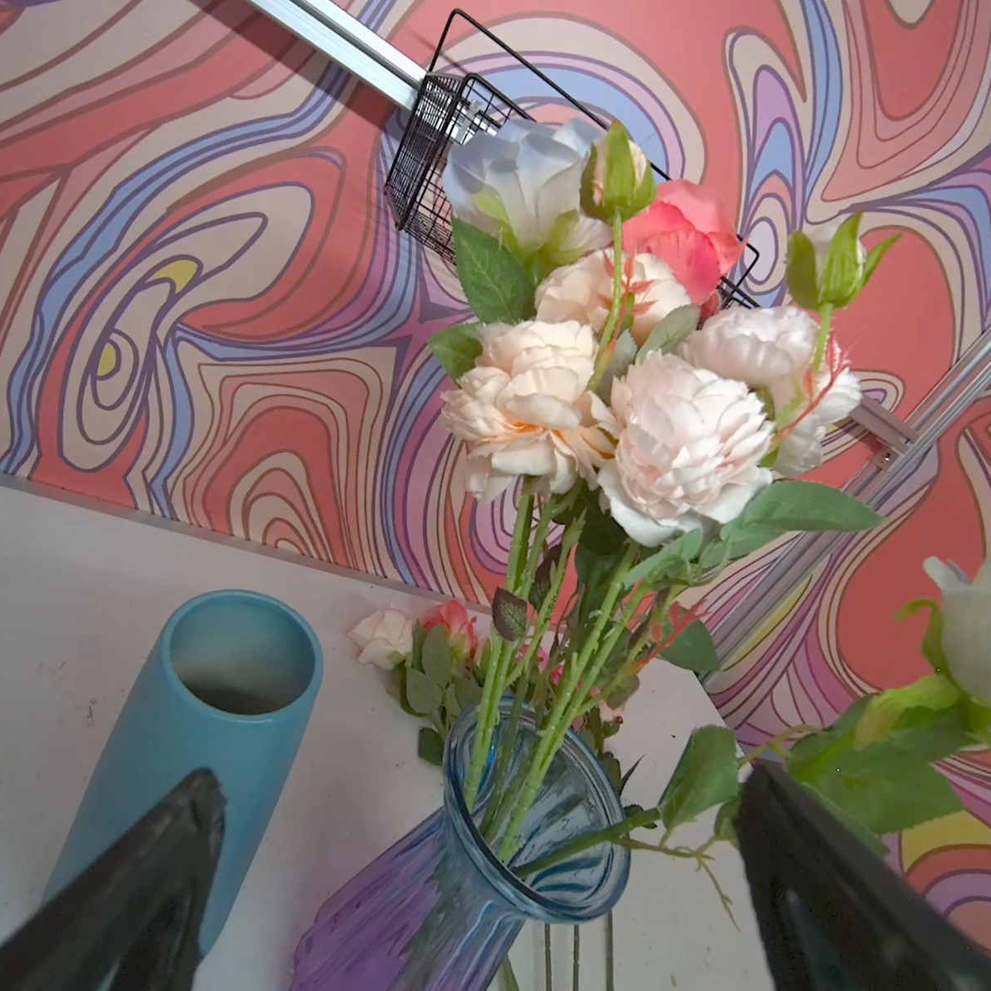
Looking from the camera, should the label 'the teal ceramic cylinder @ <232, 634> is on the right of the white flower @ <683, 476>' be rejected?
A. no
B. yes
B. yes
If y increases upward from the bottom of the image, is the y of the vase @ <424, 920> minus the y of the teal ceramic cylinder @ <232, 634> negative or positive?
A. negative
B. positive
A. negative
Suppose the camera faces due south. Is the white flower @ <683, 476> on the west or east side of the teal ceramic cylinder @ <232, 634>?
A. west
B. east
A. west
Suppose a depth sensor's output is colored so far things are bright and near things are dark. Which of the white flower @ <683, 476> or the vase shows up darker?
A. the vase
B. the white flower
B. the white flower
